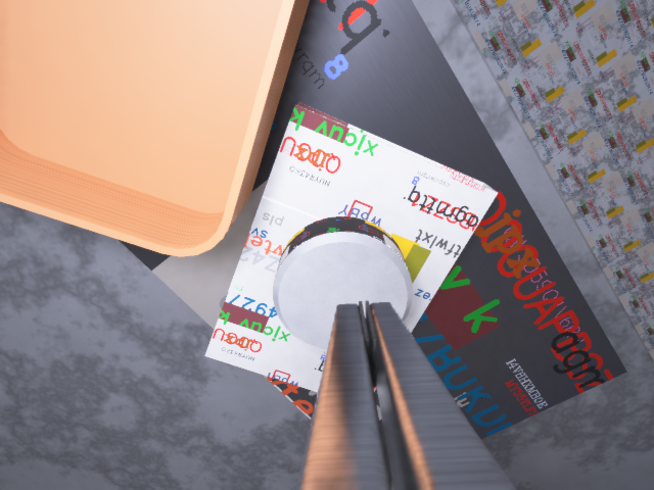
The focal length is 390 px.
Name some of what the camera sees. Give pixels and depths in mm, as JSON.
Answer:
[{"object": "book", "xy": [342, 186], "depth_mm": 239}, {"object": "bin", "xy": [141, 111], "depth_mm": 240}, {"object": "can", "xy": [337, 275], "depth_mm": 225}]

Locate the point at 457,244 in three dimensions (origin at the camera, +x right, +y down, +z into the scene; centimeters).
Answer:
(8.5, 0.0, 25.4)

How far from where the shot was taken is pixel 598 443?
14.25 inches

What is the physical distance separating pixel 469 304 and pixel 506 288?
29 mm

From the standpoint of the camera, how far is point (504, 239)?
0.904 ft

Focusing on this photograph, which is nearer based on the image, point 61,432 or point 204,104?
point 204,104

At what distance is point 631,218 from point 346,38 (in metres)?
1.418

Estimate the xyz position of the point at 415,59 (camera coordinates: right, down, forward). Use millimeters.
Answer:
(52, -109, 229)

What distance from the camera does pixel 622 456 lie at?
1.210 ft

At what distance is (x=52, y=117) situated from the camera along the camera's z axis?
0.796 ft

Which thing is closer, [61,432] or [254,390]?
[254,390]

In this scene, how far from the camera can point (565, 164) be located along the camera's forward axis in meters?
1.187

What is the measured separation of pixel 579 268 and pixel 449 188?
0.435ft

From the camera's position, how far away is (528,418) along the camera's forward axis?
350 mm

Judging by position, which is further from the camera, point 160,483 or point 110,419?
point 160,483

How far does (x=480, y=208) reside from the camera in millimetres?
244

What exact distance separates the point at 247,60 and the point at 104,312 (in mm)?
224

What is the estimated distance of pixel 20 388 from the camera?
1.129ft
